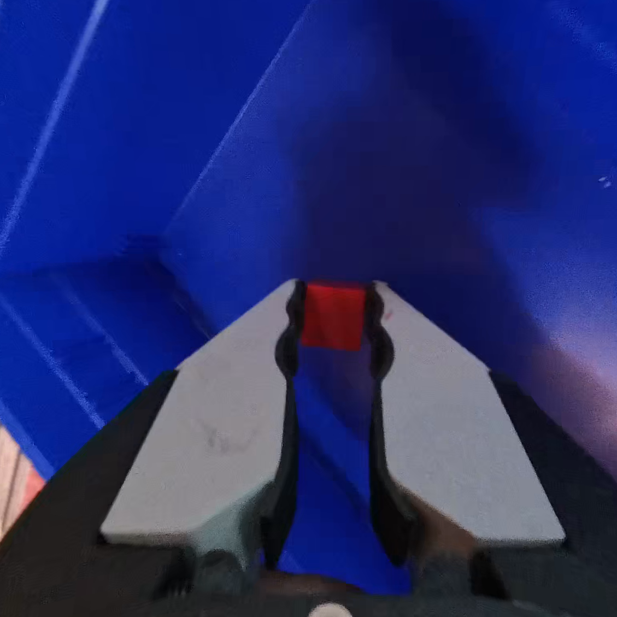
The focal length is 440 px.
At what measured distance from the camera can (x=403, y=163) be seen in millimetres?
182

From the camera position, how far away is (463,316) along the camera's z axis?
182 mm

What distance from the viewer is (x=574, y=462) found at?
2.80 inches

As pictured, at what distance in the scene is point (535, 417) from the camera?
8.0cm

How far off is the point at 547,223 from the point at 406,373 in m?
0.109

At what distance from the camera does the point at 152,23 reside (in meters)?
0.157

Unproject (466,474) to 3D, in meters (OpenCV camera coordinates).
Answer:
(0.026, 0.027, 0.070)

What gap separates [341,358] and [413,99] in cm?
11.6

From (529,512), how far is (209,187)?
0.203m

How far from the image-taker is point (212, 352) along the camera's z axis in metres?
0.102

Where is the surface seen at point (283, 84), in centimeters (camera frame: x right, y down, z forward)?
(-1.0, -9.9, 20.0)

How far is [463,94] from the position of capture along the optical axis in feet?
0.553

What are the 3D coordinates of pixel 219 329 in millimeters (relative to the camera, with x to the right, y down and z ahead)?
(-47, 12, 240)

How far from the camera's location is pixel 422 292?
18.8 centimetres

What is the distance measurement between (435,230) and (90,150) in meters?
0.138

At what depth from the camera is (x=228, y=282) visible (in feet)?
0.762
